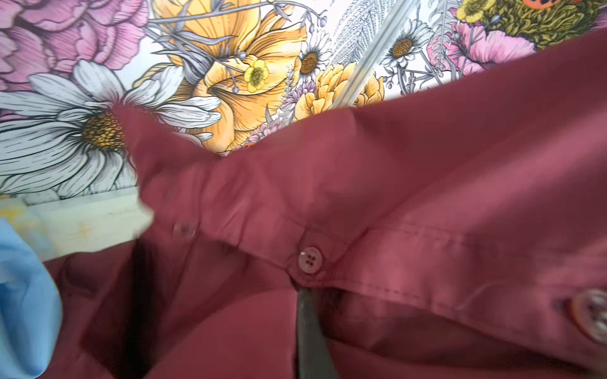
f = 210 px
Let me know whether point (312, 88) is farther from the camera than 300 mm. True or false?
True

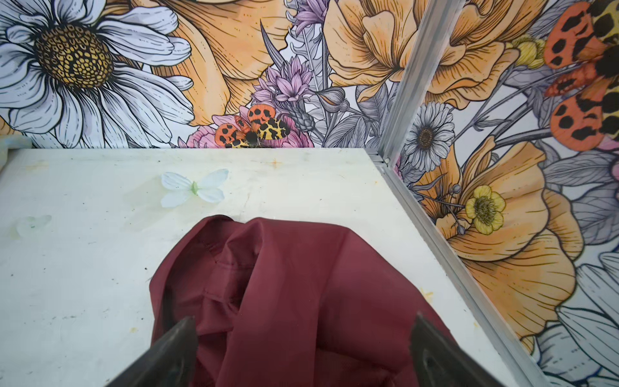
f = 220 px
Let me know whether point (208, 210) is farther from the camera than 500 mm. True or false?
False

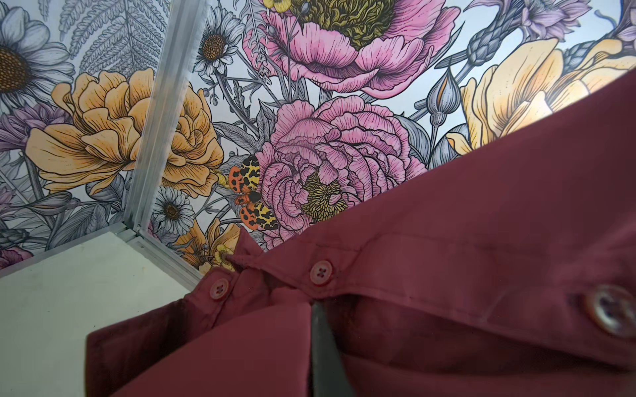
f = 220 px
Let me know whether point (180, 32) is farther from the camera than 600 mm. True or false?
False

